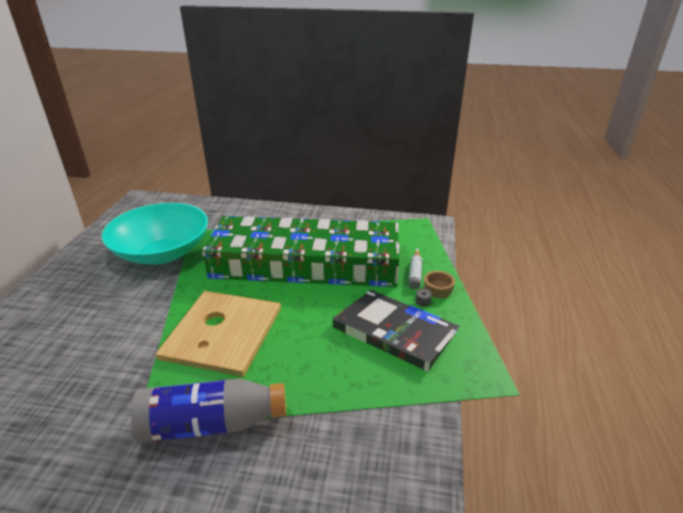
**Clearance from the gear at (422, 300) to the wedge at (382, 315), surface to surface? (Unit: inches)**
Around 0.2 in

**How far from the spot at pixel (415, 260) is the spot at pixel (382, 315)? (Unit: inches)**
Around 4.7 in

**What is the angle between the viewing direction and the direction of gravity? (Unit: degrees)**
Around 56 degrees

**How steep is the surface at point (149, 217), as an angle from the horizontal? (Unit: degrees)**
Around 53 degrees

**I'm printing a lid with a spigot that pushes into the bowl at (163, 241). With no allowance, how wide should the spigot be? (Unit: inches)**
Around 5.5 in

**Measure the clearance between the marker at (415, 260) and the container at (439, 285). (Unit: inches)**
Around 0.2 in

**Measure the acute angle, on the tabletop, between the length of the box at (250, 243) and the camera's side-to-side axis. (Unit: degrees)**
Around 4 degrees

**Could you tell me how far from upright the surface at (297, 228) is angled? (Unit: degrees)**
Around 90 degrees

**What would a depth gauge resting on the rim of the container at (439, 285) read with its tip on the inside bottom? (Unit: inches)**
Around 0.5 in

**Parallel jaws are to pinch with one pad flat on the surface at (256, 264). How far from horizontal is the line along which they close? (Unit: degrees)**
Around 0 degrees

